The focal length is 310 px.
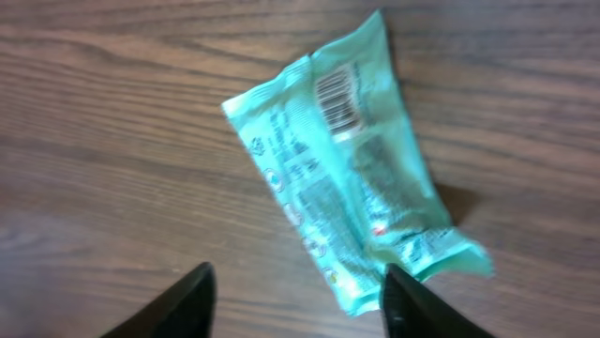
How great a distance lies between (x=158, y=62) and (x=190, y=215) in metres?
0.096

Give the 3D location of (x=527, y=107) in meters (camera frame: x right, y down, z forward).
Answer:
(0.095, -0.025, 0.124)

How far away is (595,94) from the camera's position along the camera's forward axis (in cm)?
11.6

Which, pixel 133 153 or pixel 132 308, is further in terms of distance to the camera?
pixel 132 308

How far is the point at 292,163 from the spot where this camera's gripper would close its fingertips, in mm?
66

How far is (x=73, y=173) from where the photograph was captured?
21.5cm

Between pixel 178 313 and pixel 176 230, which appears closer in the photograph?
pixel 178 313

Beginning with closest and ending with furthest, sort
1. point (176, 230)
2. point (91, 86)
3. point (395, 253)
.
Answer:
point (395, 253) < point (91, 86) < point (176, 230)

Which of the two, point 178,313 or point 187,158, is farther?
point 187,158

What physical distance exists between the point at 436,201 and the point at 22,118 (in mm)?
269

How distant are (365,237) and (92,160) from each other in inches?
7.29

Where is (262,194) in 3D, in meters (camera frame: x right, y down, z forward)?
(-0.020, 0.016, 0.178)

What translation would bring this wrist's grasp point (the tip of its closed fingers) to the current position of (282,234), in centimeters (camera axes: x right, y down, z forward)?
(-0.9, 0.5, 9.0)

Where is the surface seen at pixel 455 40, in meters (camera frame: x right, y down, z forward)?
(0.064, -0.051, 0.122)

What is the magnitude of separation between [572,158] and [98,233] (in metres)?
0.296

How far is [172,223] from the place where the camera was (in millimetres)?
208

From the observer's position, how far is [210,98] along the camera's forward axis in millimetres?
162

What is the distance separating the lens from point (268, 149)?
151 mm

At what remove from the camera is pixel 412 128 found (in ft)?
0.458

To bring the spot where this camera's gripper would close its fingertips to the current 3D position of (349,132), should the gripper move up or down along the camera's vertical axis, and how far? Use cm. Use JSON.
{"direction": "up", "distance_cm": 5.1}

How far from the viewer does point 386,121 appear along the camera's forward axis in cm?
13.7

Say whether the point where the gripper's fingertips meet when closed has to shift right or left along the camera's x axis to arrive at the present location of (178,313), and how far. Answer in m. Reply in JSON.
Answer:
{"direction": "left", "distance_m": 0.026}

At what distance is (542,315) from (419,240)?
3.40 inches

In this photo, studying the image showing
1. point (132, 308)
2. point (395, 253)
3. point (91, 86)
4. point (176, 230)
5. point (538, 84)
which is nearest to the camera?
point (538, 84)

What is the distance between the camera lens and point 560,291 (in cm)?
15.1

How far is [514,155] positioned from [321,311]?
146 mm

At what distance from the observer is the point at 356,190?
0.476 ft
